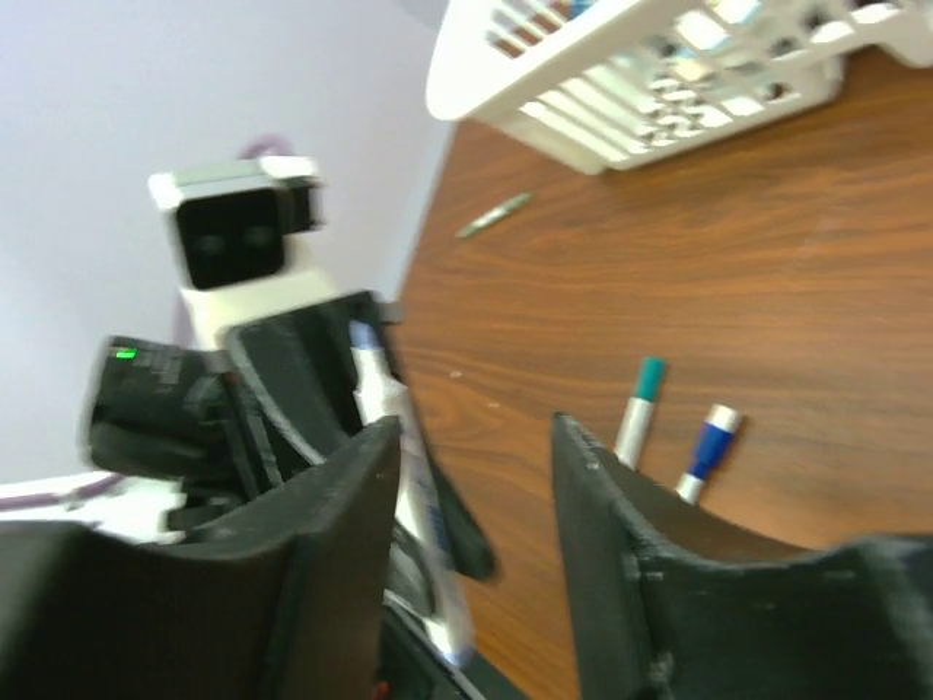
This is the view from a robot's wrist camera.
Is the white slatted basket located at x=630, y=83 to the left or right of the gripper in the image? right
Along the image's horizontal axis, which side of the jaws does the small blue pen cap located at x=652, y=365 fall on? right
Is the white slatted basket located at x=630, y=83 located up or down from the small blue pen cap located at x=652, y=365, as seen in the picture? up
